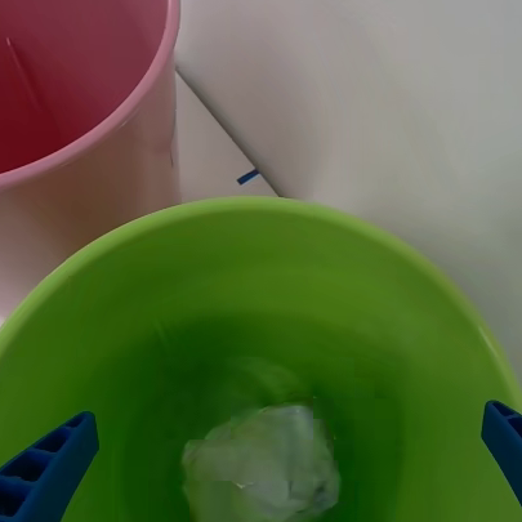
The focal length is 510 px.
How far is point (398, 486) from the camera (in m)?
0.209
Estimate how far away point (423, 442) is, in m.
0.199
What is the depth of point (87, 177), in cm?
16.6
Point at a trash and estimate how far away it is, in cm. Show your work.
Pixel: (259, 477)
Edge pixels: (192, 513), (330, 444)
Size in the image = √((330 − 192)² + (513 − 444)²) = 154 px
Physical size ≈ 7.6 cm
Distance = focal length × physical size ÷ size in the image = 510 × 7.6 ÷ 154 = 25.2 cm
